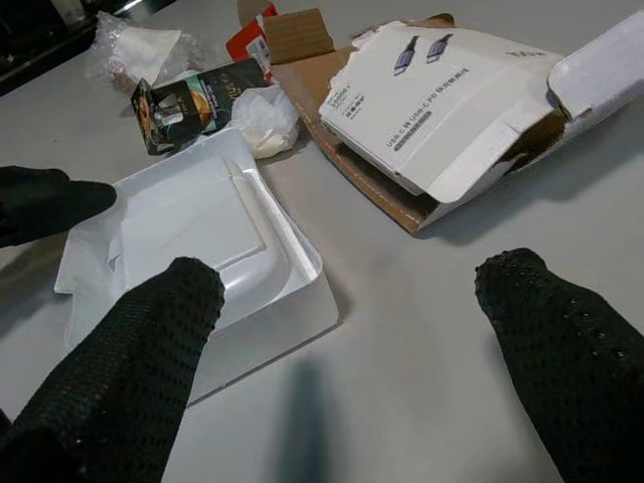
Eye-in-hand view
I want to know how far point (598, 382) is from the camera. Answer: 6.1 cm.
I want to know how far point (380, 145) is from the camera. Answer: 17.2 cm.
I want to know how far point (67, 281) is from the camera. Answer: 19.1 cm.
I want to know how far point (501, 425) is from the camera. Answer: 11.5 cm.
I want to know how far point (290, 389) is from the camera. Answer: 14.6 cm.
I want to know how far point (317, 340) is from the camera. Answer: 15.5 cm.
